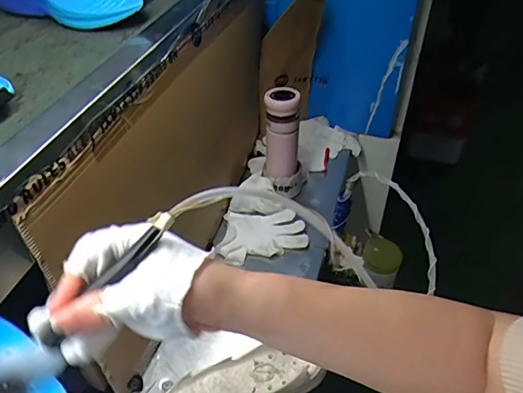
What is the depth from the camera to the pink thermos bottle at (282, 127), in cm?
94.2
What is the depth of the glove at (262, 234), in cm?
91.3
